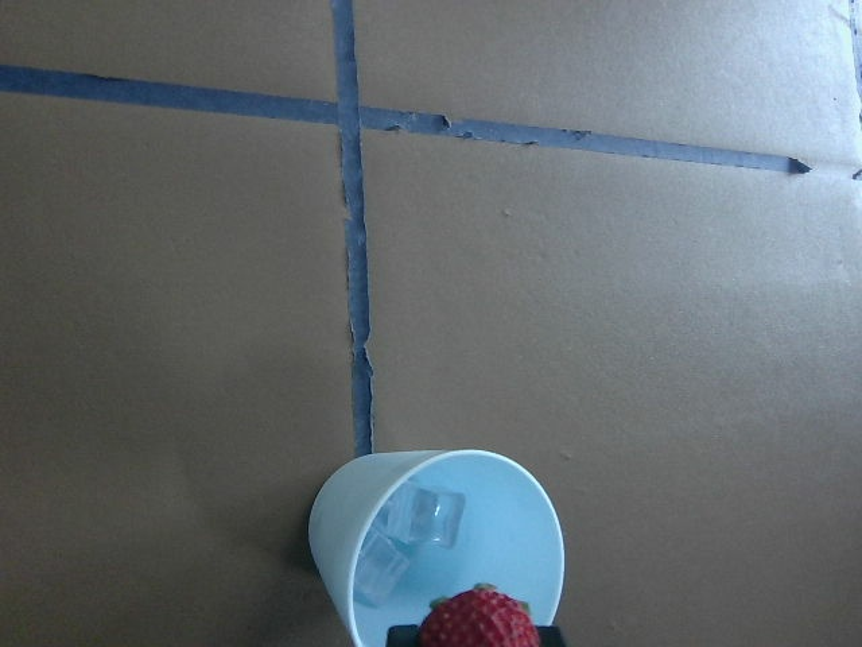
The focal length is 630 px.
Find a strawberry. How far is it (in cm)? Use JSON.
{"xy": [474, 619], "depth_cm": 13.8}
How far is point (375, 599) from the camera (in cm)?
25.8
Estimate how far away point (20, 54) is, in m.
0.226
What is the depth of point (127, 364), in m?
0.234
